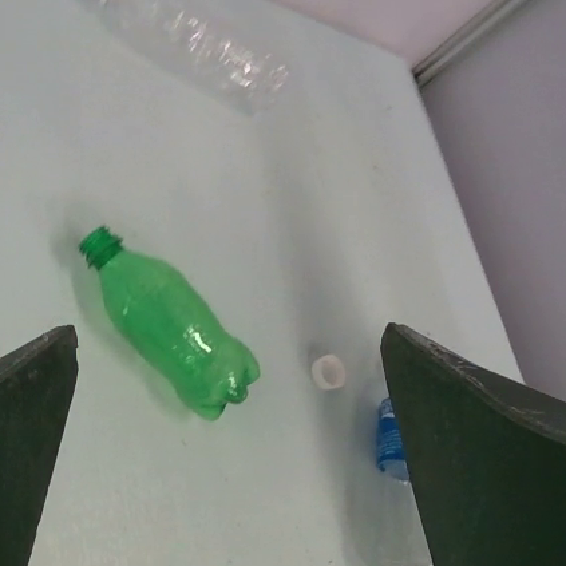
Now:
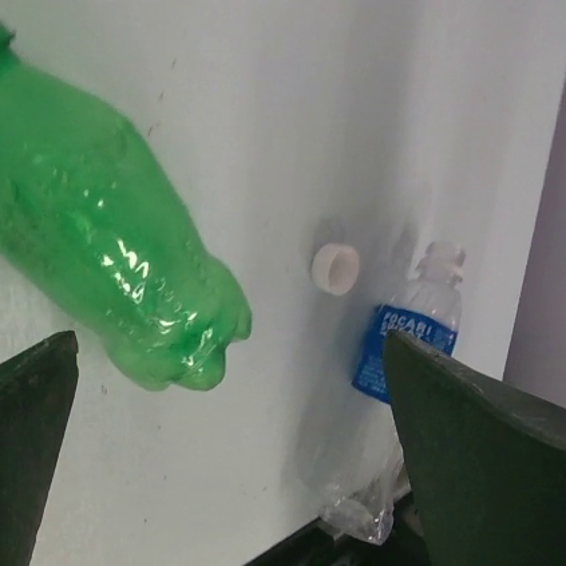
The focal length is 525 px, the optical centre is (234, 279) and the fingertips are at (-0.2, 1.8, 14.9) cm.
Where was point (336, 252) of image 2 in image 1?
[323, 360]
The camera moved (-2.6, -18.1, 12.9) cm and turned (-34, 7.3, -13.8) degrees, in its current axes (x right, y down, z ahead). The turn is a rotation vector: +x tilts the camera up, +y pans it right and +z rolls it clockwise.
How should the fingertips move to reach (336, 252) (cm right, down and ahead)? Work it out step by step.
Same point in image 1: (323, 360)
Lens distortion: small
Corrected for the turn = (323, 360) rotated by (34, -7.3, 13.8) degrees = (275, 48)
Disparity in y = 48 − 252 = -204 px
Pixels from centre = 48 − 279 = -231 px
Depth = (focal length × move down − pixels from centre × move ahead) / disparity = (525 × (-18.1) − (-231) × 12.9) / (-204) = (-9502.5 − (-2979.9)) / (-204) = -6522.6 / (-204) = 32.0 cm
Right of the camera = (x − centre x) × depth / focal length = (336 − 234) × 32.0 / 525 = 6.2 cm
Down from the camera = (y − centre y) × depth / focal length = (252 − 279) × 32.0 / 525 = -1.6 cm
Offset = (right, down, depth) − fingertips = (6.2, -1.6, 32.0) − (-0.2, 1.8, 14.9) = (6.4, -3.4, 17.1) cm
Between the fingers? no
